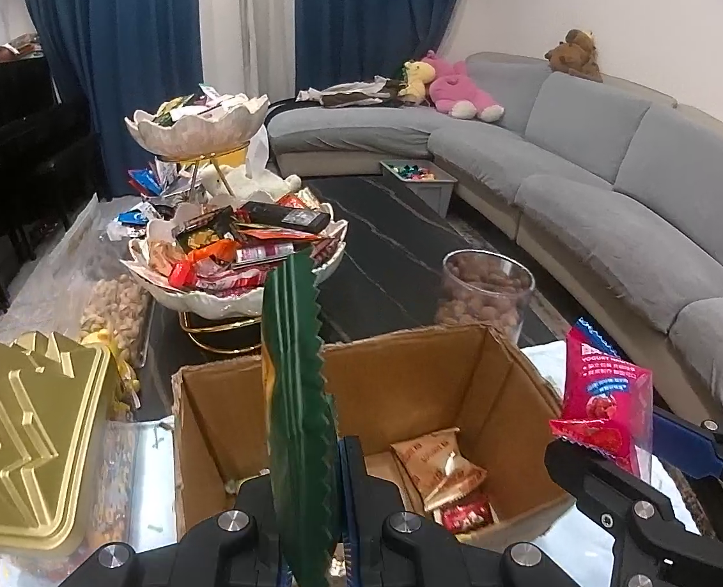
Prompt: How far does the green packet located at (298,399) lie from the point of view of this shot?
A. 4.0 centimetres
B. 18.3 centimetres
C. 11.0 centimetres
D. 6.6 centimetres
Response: D

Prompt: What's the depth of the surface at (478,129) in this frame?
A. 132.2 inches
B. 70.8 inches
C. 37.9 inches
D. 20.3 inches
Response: B

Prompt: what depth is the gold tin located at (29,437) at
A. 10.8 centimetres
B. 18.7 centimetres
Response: B

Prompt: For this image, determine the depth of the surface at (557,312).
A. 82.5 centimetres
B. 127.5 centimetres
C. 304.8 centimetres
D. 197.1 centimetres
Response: B

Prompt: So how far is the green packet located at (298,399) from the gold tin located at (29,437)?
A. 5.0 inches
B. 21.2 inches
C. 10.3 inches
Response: C

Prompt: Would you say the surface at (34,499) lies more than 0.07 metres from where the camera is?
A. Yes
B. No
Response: A

